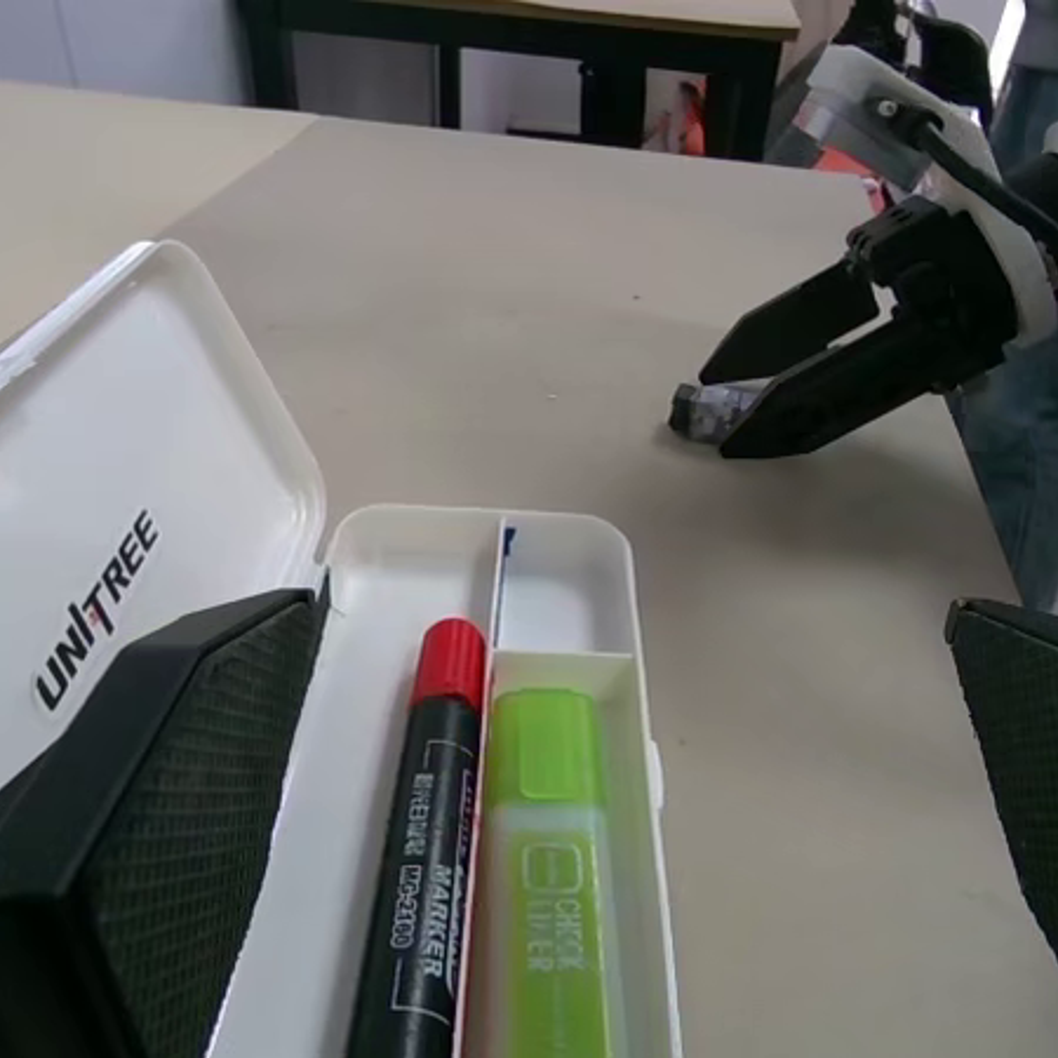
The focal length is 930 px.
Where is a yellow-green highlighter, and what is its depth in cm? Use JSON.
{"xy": [551, 1035], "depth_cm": 16.6}
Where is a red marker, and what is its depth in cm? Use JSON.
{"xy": [398, 1056], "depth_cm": 15.8}
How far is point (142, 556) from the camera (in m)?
0.193
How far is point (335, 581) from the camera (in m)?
0.261
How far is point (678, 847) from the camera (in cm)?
21.2
